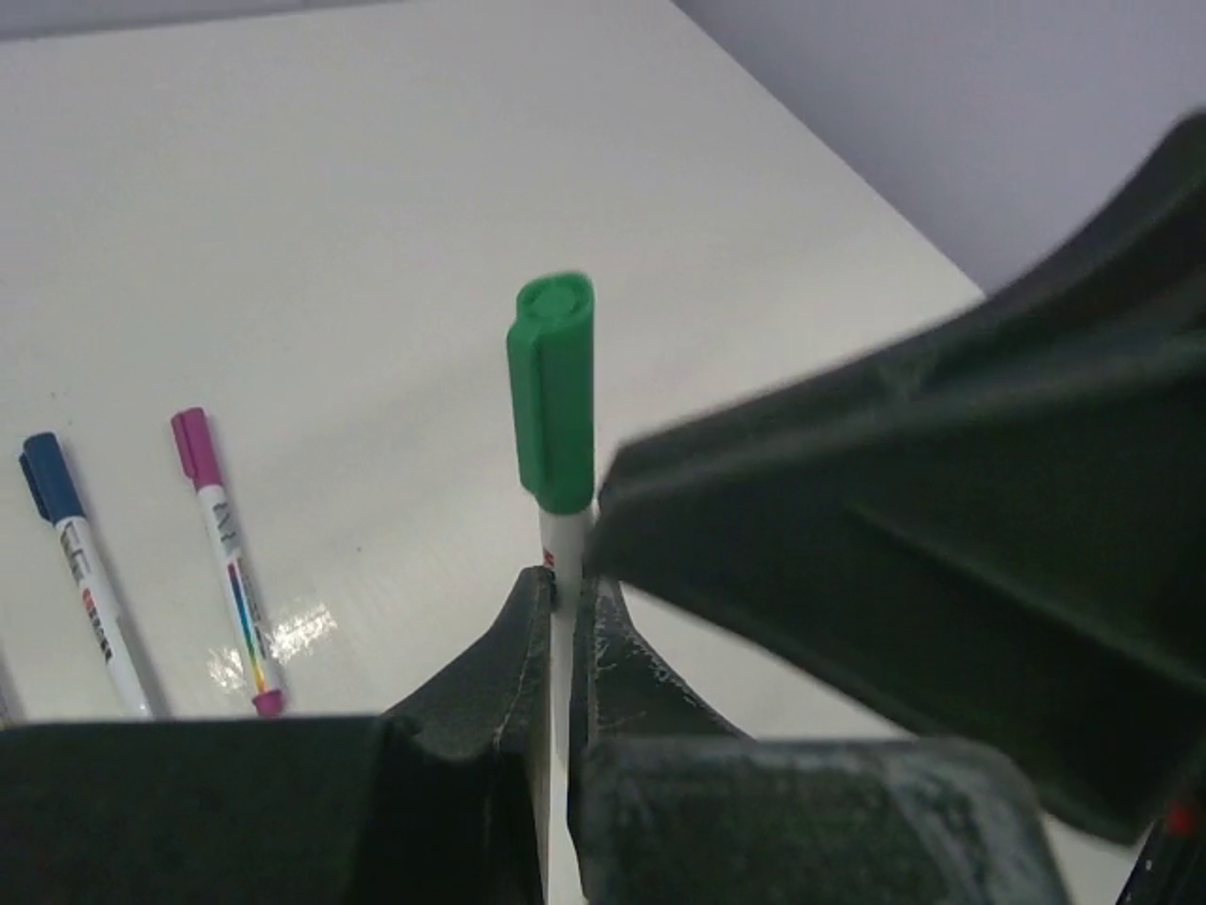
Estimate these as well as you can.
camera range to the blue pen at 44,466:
28.9cm
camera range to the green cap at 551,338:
10.4cm
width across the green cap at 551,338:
1.2cm
